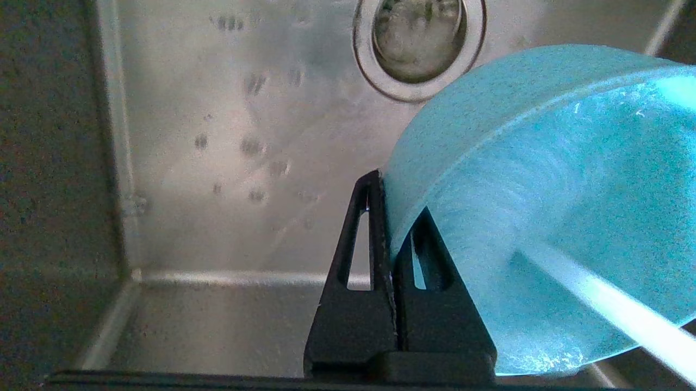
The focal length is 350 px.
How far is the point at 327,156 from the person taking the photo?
1.090ft

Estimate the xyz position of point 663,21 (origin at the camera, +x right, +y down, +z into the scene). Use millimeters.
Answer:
(296, -168, 330)

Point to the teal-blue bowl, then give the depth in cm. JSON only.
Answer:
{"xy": [548, 212], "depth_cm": 18.1}

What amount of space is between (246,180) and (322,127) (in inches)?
3.36

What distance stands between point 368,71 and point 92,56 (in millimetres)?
203

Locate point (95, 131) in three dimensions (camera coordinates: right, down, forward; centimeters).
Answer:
(-18.4, -5.0, 25.4)

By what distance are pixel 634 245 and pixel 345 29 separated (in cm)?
24.0

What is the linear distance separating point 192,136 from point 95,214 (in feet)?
0.31

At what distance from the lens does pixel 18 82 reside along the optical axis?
172 mm

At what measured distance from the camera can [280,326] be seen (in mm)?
344

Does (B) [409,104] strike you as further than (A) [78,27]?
Yes

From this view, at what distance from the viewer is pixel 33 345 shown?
0.20 meters

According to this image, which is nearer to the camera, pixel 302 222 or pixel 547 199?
pixel 547 199

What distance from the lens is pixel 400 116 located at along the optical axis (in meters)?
0.33

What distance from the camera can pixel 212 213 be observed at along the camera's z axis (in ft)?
1.09

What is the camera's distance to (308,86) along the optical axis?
297 millimetres

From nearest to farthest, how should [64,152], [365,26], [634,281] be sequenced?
[634,281] → [64,152] → [365,26]

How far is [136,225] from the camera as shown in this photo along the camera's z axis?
0.32 metres
